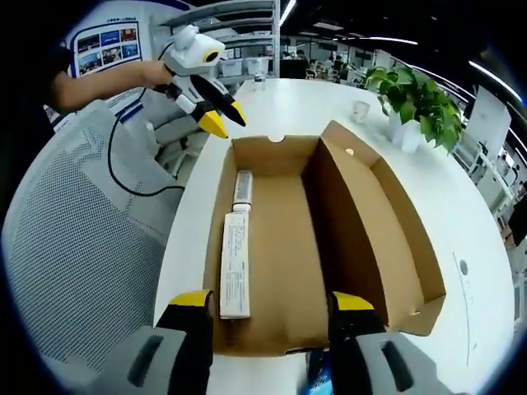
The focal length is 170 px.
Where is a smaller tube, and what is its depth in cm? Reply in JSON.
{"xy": [241, 188], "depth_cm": 27.7}
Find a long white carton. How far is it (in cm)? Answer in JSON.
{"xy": [235, 263], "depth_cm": 16.5}
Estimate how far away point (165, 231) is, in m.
0.281
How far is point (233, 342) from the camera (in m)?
0.161
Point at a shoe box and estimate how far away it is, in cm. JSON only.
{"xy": [329, 247], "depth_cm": 23.4}
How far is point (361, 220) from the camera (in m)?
0.164
